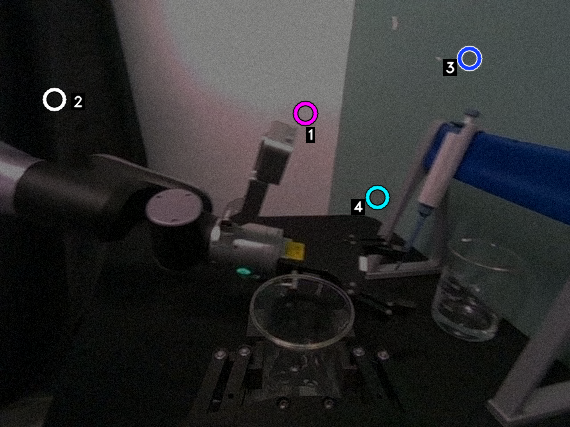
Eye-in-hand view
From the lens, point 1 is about 105 cm away.
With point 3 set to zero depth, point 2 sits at 17 cm.
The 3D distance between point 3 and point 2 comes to 84 cm.
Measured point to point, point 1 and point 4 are 35 cm apart.
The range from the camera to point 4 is 89 cm.
